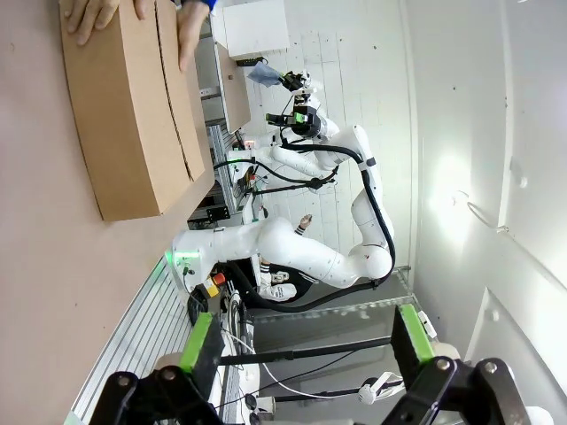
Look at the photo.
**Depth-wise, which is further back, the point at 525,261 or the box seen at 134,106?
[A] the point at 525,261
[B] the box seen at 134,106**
[A]

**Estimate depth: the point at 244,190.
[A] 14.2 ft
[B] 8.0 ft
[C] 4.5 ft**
[B]

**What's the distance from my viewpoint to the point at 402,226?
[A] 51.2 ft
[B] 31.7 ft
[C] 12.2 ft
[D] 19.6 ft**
[C]

